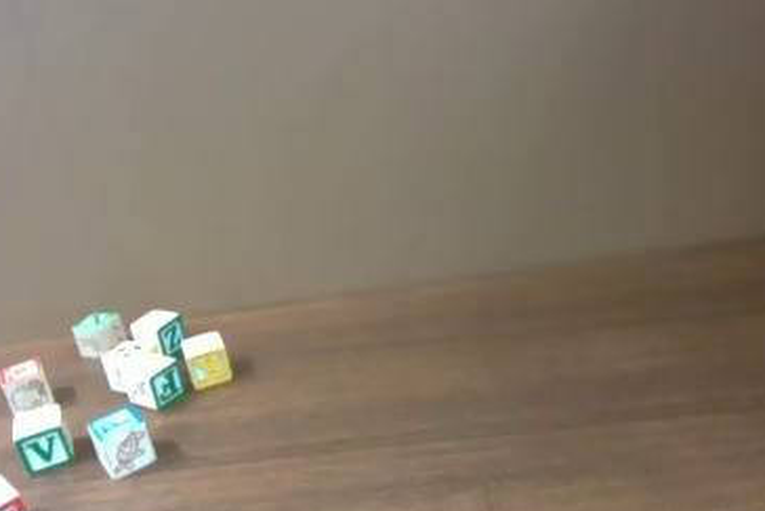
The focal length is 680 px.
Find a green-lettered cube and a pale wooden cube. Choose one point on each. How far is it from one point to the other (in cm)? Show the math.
Green-lettered cube: at (43, 438), depth ≈ 43.5 cm
Pale wooden cube: at (120, 436), depth ≈ 41.6 cm
Offset across the image ≈ 5.7 cm
Depth offset = 43.5 - 41.6 = 1.9 cm
Straight-line distance = √(offset across the image² + depth offset²) = √(5.7² + 1.9²) = 6.0 cm
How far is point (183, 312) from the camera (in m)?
0.629
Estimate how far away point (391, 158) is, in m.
0.577
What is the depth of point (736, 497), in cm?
34.0
